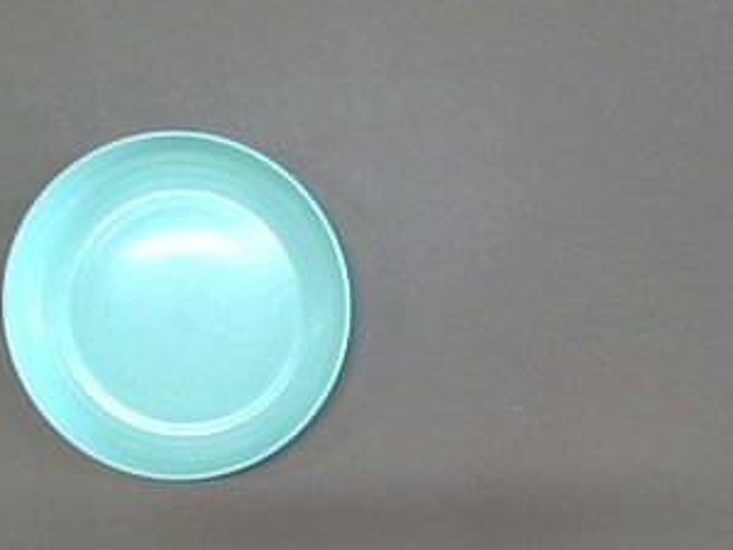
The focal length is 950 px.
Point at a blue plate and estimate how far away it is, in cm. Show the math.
Pixel: (177, 272)
Opposite edges: (3, 305), (348, 305)
Size in pixels = 348 − 3 = 345 px
Real size ≈ 19.7 cm
Distance from the camera = focal length × real size ÷ size in pixels = 950 × 19.7 ÷ 345 = 54.2 cm
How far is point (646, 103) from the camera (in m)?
0.554
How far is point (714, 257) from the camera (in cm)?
56.2
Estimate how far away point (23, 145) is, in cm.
55.6
